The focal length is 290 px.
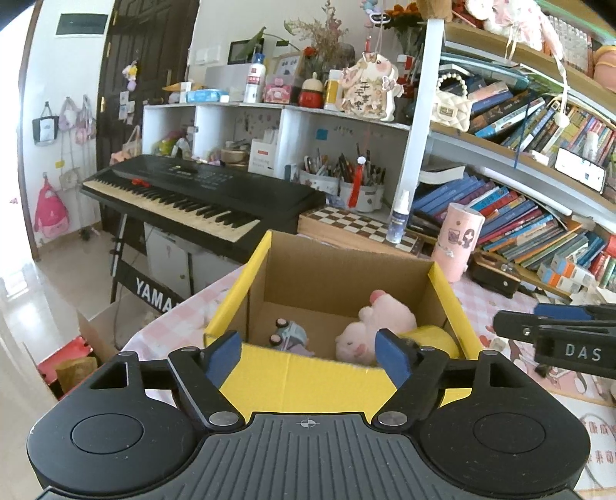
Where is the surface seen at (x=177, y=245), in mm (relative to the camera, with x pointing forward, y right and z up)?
(1229, -611, 92)

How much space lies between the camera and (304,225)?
0.686 m

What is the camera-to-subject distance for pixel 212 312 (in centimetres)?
39.8

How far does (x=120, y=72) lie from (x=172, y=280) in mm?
1621

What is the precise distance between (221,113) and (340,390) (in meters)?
1.179

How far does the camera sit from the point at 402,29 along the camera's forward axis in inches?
25.38

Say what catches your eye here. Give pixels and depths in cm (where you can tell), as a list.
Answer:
- pink plush toy (381, 319): 33.1 cm
- yellow tape roll (435, 339)
- yellow cardboard box (239, 285): 26.6 cm
- small grey toy car (291, 335): 32.5 cm
- black piano keyboard (193, 196): 75.7 cm

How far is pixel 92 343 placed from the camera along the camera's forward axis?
81.4 cm

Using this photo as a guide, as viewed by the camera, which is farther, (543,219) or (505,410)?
(543,219)

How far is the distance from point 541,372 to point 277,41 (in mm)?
1355

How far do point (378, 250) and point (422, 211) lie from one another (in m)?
0.235

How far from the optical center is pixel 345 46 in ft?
2.355

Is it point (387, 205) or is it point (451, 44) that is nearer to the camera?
point (451, 44)

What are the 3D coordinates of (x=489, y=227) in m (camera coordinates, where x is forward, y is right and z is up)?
(0.686, 0.503, 0.105)

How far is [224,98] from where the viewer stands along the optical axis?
0.903m

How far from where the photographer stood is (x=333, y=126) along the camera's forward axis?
0.988 metres

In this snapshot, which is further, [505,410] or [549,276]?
[549,276]

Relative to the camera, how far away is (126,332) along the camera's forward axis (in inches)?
44.74
